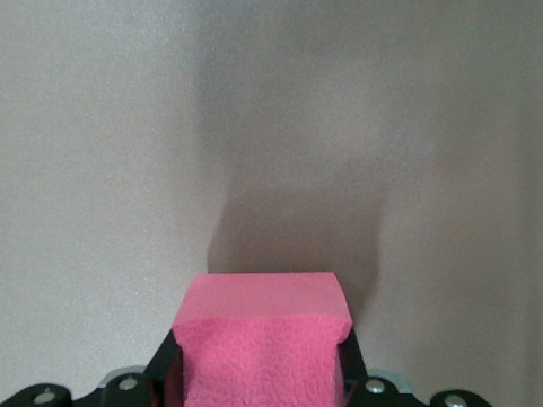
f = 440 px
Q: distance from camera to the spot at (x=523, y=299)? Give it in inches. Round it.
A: The depth is 8 in.
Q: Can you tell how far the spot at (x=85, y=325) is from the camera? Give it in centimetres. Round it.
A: Looks like 21 cm.
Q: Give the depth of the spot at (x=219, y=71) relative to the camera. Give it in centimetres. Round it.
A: 19 cm or so.
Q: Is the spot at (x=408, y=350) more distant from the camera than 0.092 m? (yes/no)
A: yes
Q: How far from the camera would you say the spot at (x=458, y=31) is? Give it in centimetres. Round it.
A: Close to 18 cm.
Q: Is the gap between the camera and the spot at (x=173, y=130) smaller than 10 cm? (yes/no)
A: no
